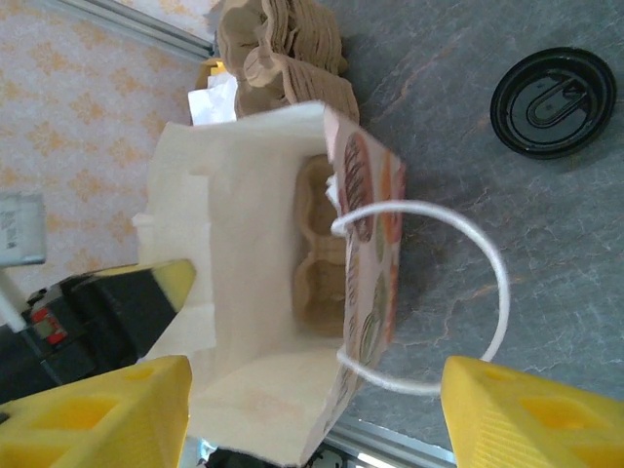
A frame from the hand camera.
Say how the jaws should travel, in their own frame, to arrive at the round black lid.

Right: 20.6cm, up: 2.9cm, forward: 27.5cm.

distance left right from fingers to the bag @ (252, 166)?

Left: 5.4cm.

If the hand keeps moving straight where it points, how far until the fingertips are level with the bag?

Around 24.2cm.

